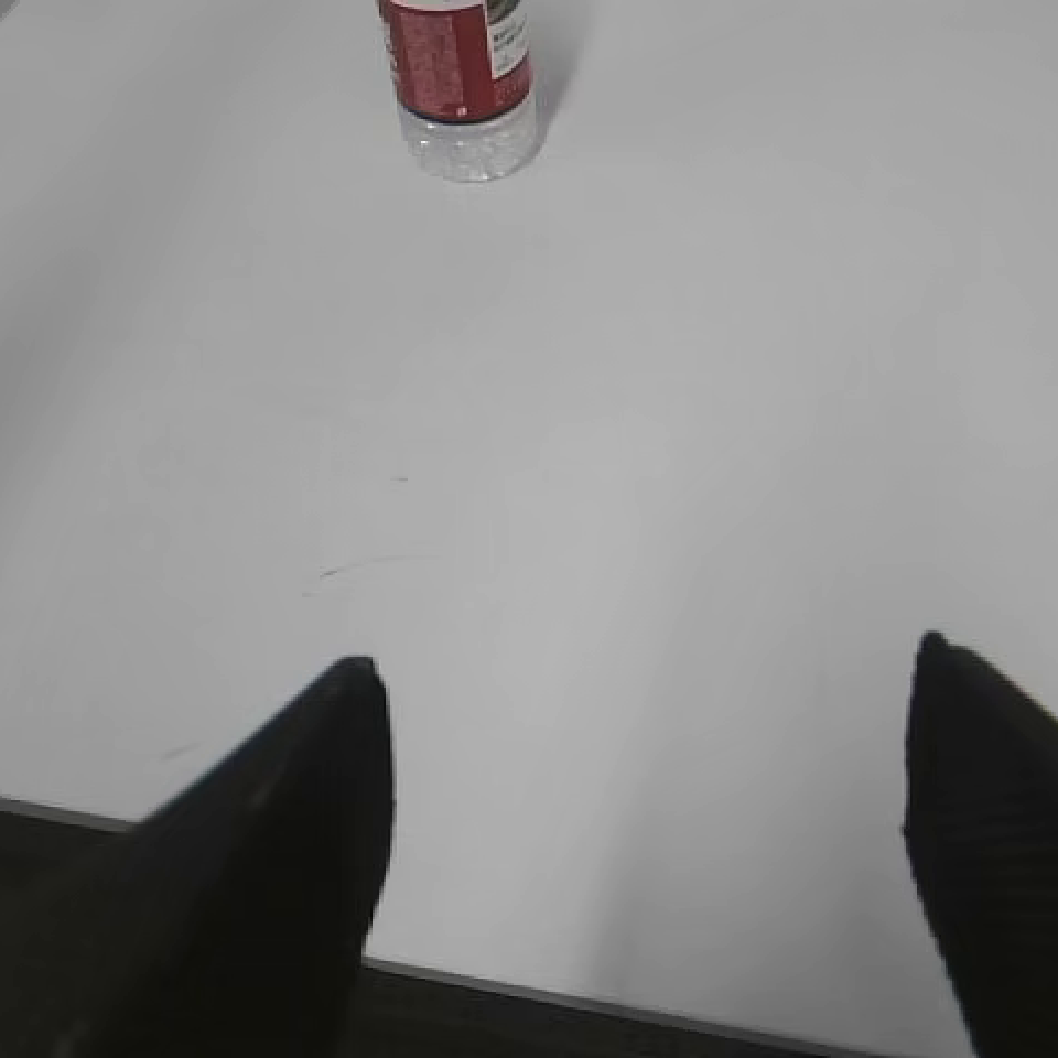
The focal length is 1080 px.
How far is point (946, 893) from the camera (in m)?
0.110
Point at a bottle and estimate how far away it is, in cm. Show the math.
Pixel: (461, 65)
Edges: (398, 94), (532, 80)
Size in the image = √((532 - 398)² + (94 - 80)²) = 135 px
True size ≈ 6.0 cm
Distance from the camera = focal length × true size / size in the image = 1080 × 6.0 / 135 = 48.0 cm
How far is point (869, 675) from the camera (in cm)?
36.7
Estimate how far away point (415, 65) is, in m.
0.467
